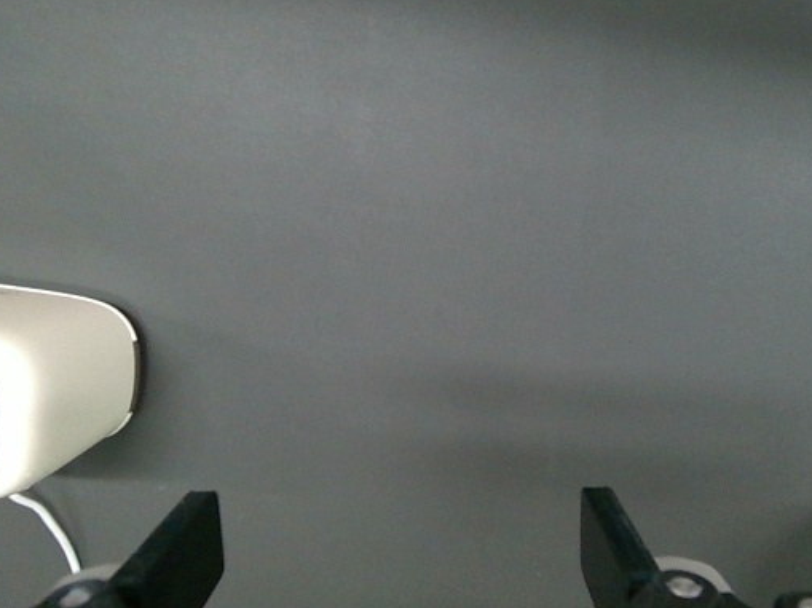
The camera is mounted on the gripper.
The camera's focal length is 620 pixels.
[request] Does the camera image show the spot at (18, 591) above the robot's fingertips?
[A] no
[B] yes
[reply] A
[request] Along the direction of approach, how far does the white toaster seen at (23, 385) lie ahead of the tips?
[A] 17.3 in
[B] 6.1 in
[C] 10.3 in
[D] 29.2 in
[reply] C
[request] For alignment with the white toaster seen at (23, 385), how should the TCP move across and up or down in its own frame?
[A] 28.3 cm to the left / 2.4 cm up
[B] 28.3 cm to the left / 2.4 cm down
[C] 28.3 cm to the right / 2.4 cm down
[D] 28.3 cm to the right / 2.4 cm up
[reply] B
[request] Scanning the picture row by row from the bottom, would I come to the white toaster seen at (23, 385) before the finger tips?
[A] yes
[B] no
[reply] B
